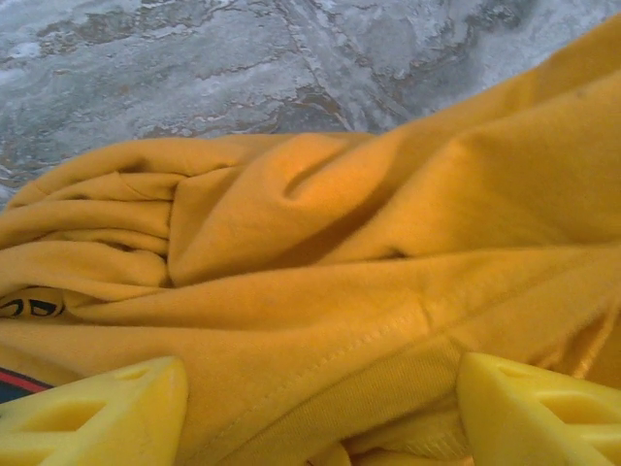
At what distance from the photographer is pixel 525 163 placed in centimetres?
10.0

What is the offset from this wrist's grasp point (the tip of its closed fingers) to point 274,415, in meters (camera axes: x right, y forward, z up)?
(-0.012, 0.003, -0.011)

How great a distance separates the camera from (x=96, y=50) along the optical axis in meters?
0.24

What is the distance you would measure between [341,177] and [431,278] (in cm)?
4.0

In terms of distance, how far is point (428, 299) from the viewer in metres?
0.10

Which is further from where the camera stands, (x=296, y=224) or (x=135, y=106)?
(x=135, y=106)

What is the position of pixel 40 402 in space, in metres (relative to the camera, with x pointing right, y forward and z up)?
(-0.050, 0.068, -0.031)

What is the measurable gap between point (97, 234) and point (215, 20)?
195 mm

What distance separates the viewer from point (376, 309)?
10.0 cm

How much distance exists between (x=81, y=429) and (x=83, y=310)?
0.08 m

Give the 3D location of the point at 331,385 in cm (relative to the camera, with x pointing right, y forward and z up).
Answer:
(0.4, 9.7, -3.9)

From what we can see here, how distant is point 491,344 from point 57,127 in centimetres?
24.4

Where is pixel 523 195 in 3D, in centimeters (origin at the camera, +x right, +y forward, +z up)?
(5.7, 10.3, 1.0)

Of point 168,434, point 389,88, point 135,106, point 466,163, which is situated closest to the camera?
point 168,434

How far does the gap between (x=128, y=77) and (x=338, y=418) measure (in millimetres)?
234

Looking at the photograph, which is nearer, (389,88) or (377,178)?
(377,178)

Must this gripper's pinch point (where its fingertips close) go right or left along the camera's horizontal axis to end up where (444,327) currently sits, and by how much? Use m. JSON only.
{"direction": "right", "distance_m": 0.031}

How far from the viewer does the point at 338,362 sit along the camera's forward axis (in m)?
0.10

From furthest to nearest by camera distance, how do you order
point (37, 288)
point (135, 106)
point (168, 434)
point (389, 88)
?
point (389, 88), point (135, 106), point (37, 288), point (168, 434)

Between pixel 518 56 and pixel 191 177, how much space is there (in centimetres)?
28.2

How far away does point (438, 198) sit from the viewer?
106 millimetres

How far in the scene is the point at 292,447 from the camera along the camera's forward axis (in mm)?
100

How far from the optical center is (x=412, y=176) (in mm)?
109

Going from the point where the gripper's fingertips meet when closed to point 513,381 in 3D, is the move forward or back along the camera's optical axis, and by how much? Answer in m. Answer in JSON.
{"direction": "back", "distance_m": 0.019}

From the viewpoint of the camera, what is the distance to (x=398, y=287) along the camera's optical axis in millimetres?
100

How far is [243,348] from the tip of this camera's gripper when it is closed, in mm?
23
